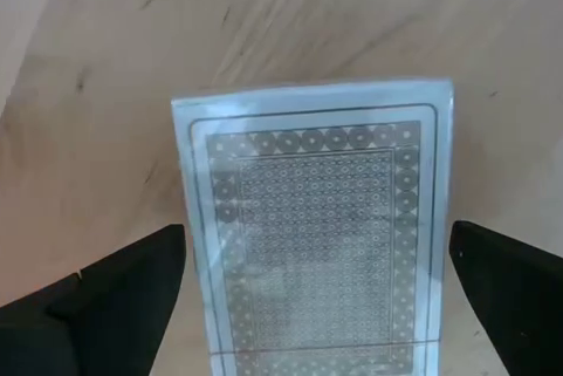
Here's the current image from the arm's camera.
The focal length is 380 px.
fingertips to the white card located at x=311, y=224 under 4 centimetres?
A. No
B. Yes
B
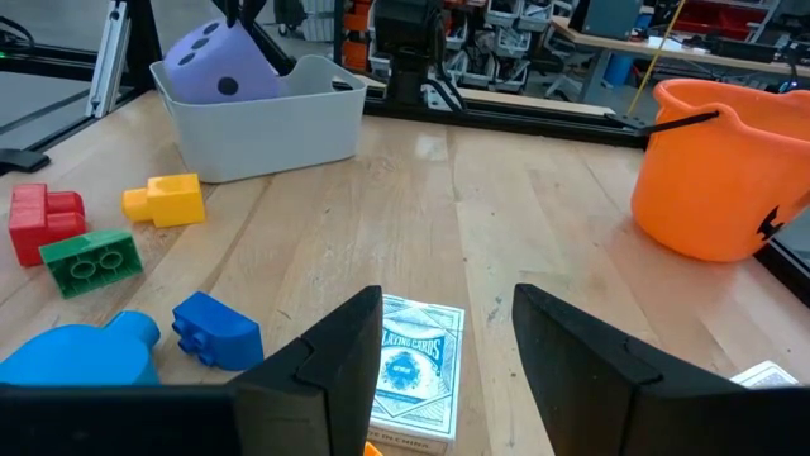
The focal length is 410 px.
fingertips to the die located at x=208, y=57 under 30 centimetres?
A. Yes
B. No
B
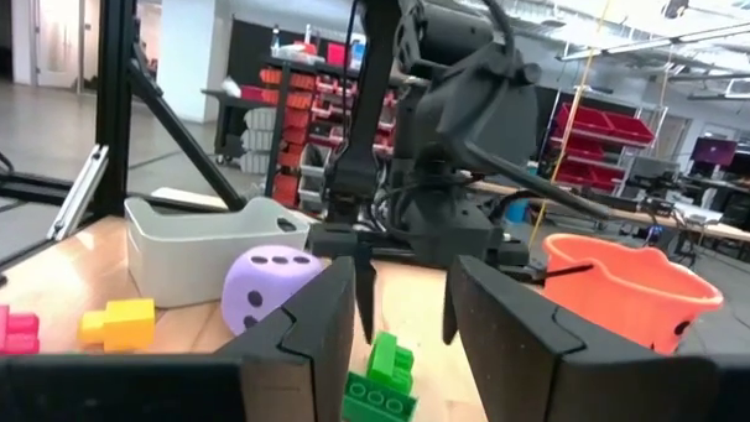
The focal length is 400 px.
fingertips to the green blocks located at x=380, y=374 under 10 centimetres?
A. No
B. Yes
A
